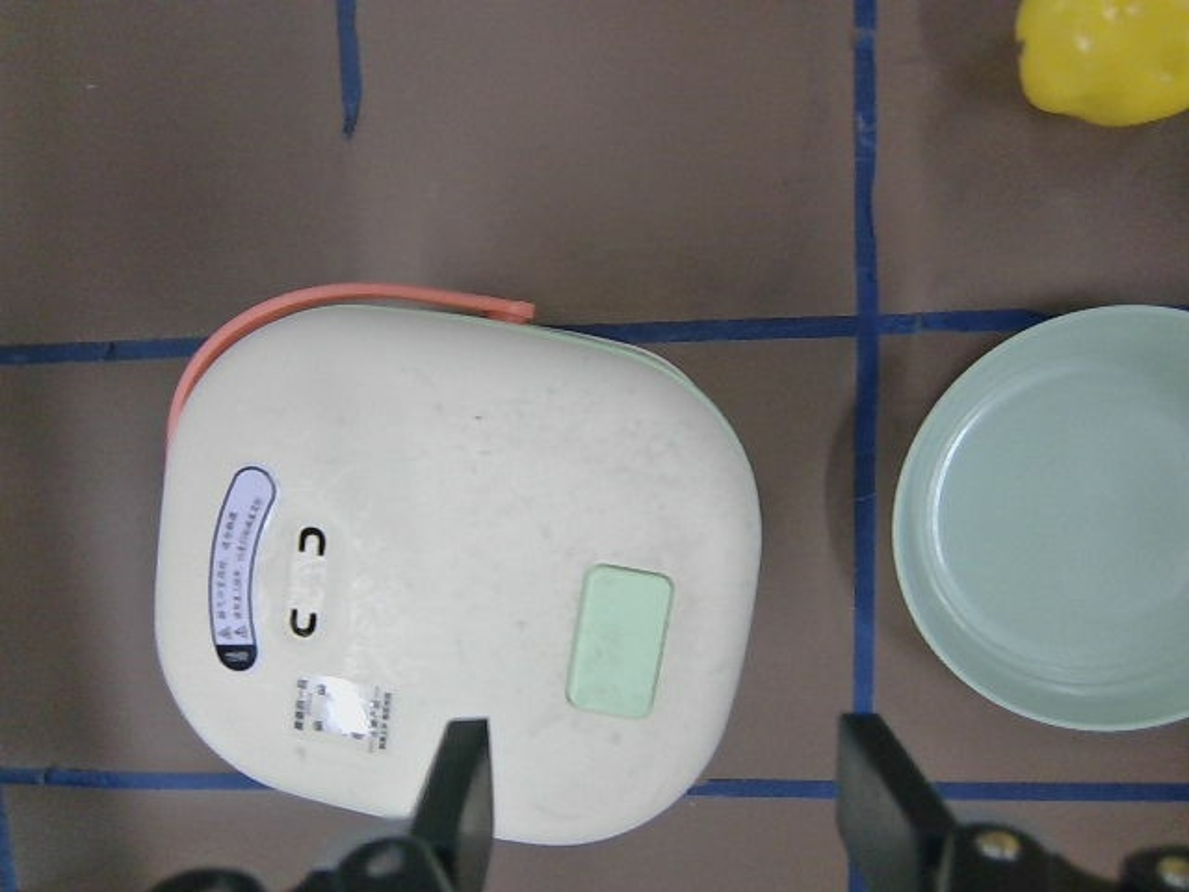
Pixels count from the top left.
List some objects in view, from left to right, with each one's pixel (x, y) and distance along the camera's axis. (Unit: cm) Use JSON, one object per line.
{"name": "white plastic container", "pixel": [391, 515], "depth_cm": 25.1}
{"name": "light green plate", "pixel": [1041, 524], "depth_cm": 41.1}
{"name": "yellow bell pepper", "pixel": [1098, 62], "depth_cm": 34.8}

